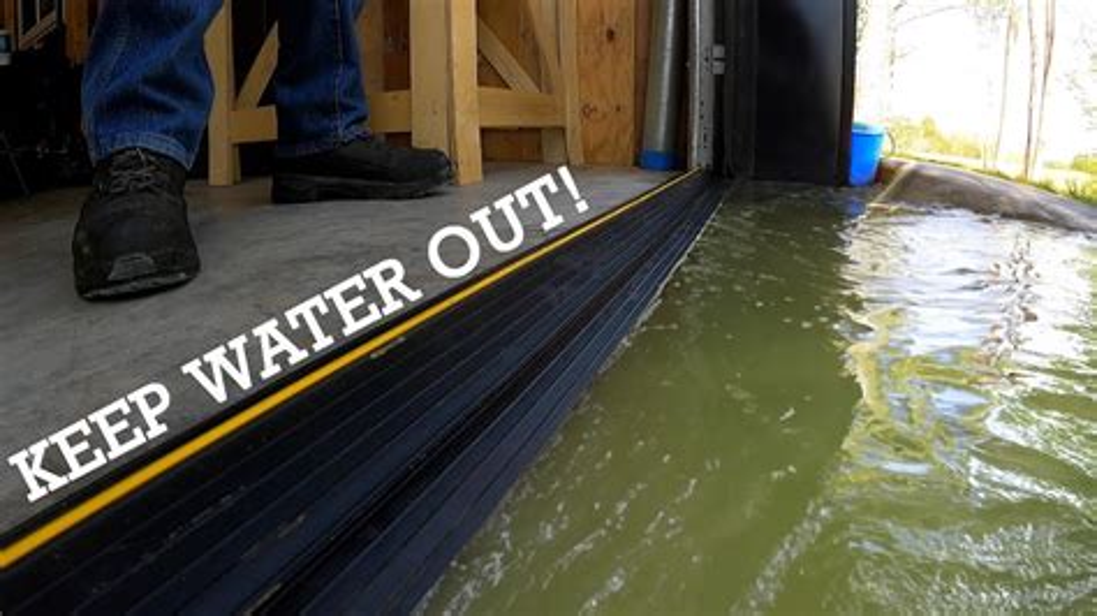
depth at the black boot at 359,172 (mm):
1606
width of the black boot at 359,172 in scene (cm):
9.5
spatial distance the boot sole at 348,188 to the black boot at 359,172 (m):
0.034
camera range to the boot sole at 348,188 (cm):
161.4
